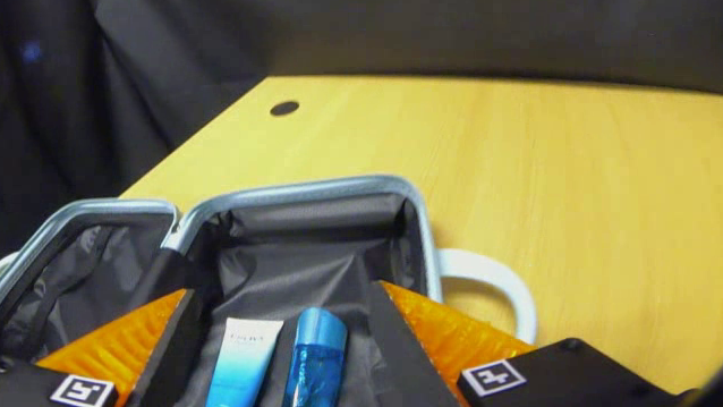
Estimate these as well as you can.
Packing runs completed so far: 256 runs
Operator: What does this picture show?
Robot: A gripper with orange fingers is over an open, dark-lined case holding a white-and-blue tube and a blue bottle, on a light wooden table.
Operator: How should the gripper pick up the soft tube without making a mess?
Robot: Grip it gently so that its contents aren't squeezed out.
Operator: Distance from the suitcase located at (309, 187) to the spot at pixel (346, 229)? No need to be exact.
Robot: Best guess: 6 centimetres.
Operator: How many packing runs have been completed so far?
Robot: So far, 256 runs have been completed.
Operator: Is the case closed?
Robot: No, it's open.
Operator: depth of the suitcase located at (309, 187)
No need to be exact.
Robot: That's 34 centimetres.
